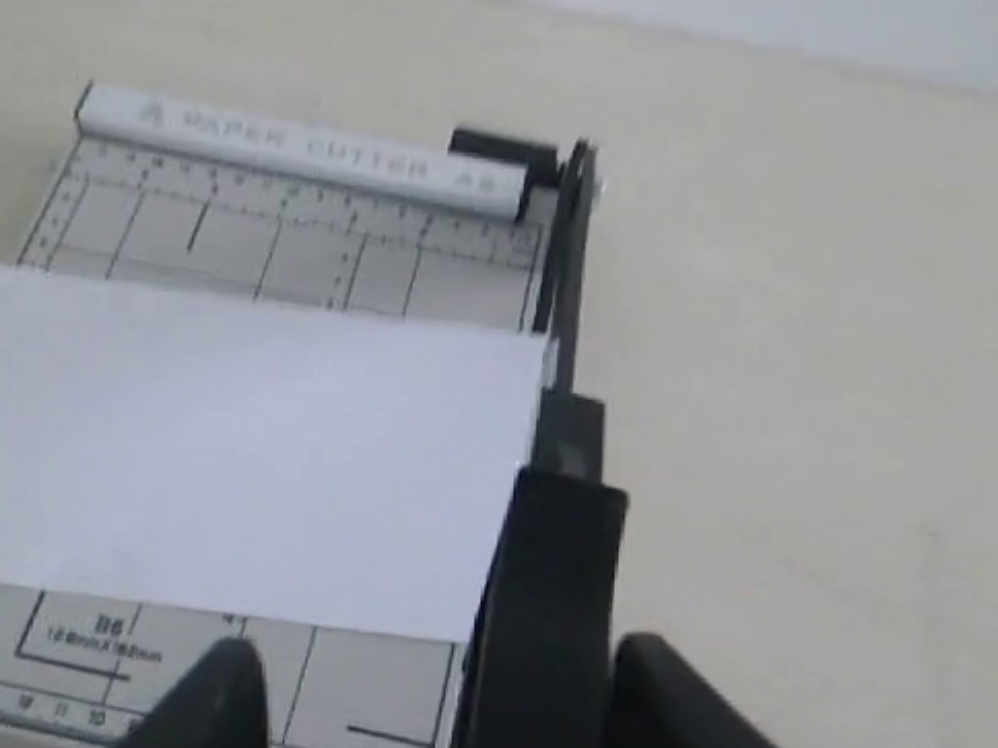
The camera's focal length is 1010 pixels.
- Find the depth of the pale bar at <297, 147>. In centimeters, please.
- 38 centimeters
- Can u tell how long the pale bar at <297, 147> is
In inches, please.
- 7 inches
